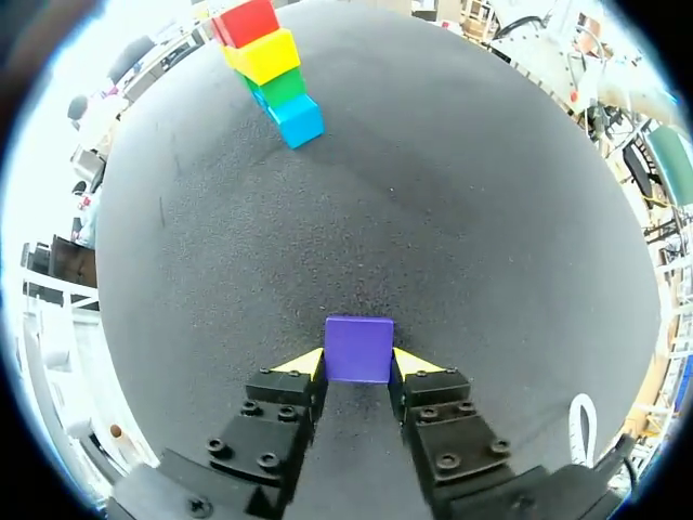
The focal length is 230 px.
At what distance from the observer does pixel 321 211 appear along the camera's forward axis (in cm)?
14.4

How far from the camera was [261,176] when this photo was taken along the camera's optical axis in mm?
155

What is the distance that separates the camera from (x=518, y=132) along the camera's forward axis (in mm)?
152

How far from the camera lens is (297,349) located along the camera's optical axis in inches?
5.00

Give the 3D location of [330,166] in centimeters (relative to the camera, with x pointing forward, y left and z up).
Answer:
(15.2, 1.9, 7.0)

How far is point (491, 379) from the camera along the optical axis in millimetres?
114

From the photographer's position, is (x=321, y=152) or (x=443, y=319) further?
(x=321, y=152)

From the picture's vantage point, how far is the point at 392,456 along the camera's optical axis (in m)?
0.107

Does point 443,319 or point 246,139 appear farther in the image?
point 246,139

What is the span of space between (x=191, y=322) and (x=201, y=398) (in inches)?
2.37

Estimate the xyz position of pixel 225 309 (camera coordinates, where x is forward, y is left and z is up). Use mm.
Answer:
(135, 89, -30)

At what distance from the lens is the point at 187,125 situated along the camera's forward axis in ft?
0.613

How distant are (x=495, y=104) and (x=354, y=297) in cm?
23.9

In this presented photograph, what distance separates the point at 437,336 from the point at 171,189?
266 mm

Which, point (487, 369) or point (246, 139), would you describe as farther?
point (246, 139)

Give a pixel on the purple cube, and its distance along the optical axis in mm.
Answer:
[360,349], 94 mm

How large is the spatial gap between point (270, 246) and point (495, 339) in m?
0.157

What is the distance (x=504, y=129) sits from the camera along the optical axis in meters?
0.153
